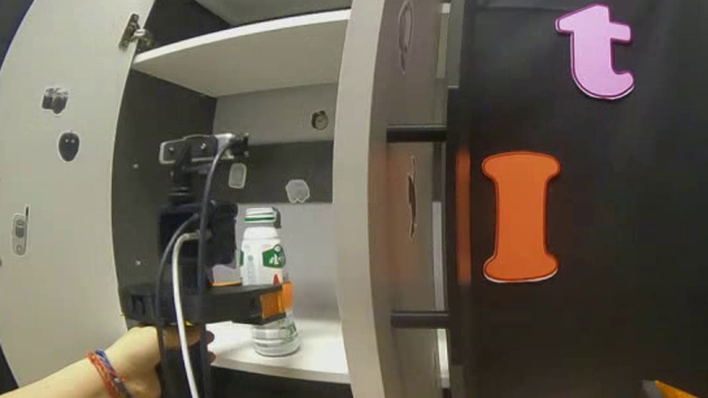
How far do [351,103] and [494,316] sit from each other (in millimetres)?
781

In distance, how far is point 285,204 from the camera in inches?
31.98

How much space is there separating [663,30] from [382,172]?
39.69 inches

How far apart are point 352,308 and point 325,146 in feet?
2.107

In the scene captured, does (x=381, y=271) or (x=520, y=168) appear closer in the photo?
(x=381, y=271)

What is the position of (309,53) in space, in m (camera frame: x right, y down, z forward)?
(-0.086, -0.248, 0.613)

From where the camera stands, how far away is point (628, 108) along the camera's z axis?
75.6 centimetres

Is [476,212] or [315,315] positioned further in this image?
[476,212]

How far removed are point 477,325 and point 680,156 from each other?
647 mm

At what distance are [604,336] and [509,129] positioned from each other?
57.3 centimetres

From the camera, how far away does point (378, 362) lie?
16.9 cm

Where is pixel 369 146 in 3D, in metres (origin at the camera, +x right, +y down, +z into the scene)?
(0.006, -0.024, 0.173)

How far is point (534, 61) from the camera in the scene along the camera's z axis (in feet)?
2.689

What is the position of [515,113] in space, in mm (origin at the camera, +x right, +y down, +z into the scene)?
(335, -213, 825)

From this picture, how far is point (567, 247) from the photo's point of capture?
0.781 meters

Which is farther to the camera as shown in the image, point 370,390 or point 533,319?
point 533,319

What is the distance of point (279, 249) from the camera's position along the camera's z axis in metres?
0.547

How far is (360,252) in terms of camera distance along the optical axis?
0.562ft

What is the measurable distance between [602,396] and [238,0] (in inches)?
49.18

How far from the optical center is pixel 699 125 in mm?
700

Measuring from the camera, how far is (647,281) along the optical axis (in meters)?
0.723
